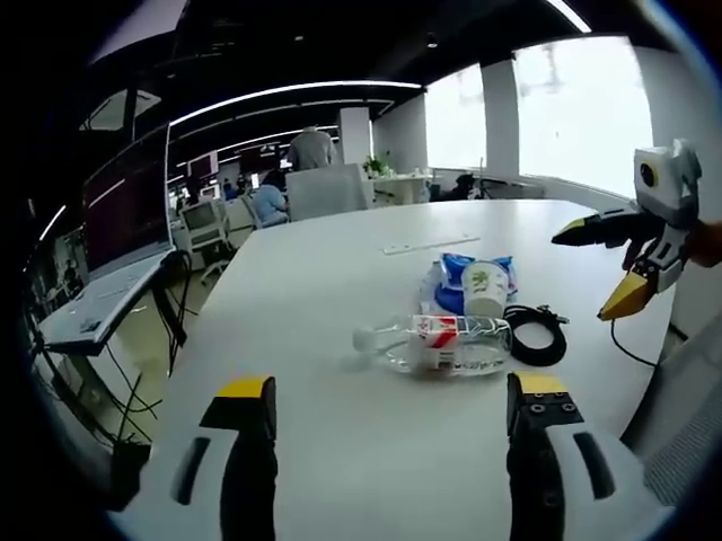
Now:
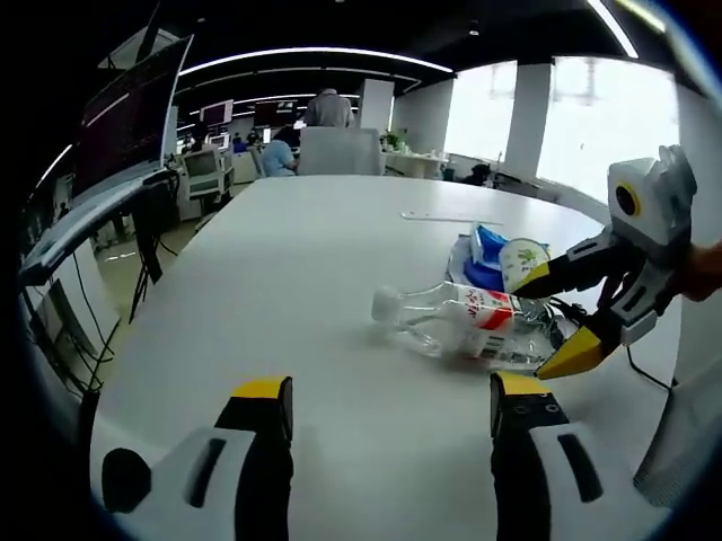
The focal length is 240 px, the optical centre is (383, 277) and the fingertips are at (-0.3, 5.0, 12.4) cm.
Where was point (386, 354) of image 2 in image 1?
[368, 376]
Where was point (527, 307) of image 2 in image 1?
[472, 324]
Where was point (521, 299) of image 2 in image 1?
[469, 318]
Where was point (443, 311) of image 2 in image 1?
[408, 337]
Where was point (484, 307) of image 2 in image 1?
[432, 331]
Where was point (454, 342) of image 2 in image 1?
[415, 360]
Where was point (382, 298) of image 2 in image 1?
[359, 334]
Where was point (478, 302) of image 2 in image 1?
[428, 328]
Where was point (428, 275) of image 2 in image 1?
[401, 306]
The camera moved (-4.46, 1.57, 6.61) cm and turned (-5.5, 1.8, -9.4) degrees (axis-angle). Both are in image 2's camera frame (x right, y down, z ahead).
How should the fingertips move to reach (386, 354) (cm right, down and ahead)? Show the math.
Same point in image 1: (368, 376)
Lens distortion: too large to triangulate
Depth: about 19.5 cm
Right of the camera: about 0.2 cm
Down from the camera: about 6.5 cm
Offset = (right, down, depth) - fingertips = (0.2, 6.5, 19.5) - (-0.3, 5.0, 12.4) = (0.5, 1.5, 7.1) cm
Between the fingers? no
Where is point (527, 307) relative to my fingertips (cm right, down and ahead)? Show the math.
Same point in image 1: (472, 324)
Lens distortion: too large to triangulate
Depth: about 18.0 cm
Right of the camera: about 12.5 cm
Down from the camera: about 2.5 cm
Offset = (right, down, depth) - fingertips = (12.5, 2.5, 18.0) - (-0.3, 5.0, 12.4) = (12.8, -2.5, 5.6) cm
Between the fingers? no
